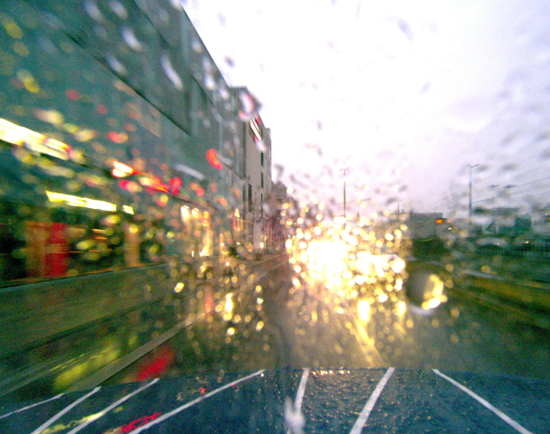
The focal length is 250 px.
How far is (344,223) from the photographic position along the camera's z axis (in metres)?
45.5

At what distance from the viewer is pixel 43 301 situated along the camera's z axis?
7838 millimetres

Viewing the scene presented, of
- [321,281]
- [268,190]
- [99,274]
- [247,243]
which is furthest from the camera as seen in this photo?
[268,190]

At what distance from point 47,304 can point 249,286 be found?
5.61 metres

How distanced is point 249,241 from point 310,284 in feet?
78.9

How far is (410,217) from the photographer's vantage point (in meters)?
28.9

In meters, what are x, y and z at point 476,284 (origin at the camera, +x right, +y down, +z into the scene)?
(5.18, 1.71, 5.64)

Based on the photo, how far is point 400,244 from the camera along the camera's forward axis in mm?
12386

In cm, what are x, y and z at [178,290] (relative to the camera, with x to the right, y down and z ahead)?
(-341, 268, 933)

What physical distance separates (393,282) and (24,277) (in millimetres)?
15661

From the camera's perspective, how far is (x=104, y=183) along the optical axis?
1224 centimetres

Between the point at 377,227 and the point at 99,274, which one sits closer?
the point at 377,227

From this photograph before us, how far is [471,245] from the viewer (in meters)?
6.30

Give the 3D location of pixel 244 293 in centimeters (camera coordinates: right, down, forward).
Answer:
(-98, 257, 837)

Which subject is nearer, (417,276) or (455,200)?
(417,276)

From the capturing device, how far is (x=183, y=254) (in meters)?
17.7

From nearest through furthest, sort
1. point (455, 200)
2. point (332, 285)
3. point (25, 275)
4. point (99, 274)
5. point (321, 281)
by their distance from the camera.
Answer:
point (332, 285) → point (321, 281) → point (99, 274) → point (25, 275) → point (455, 200)

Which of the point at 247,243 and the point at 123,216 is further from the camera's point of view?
the point at 247,243

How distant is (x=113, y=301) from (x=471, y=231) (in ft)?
167

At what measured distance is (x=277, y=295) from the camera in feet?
25.2

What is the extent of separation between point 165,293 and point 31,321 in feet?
10.5

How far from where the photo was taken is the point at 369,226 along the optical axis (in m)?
8.95

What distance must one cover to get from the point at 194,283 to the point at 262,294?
4113mm
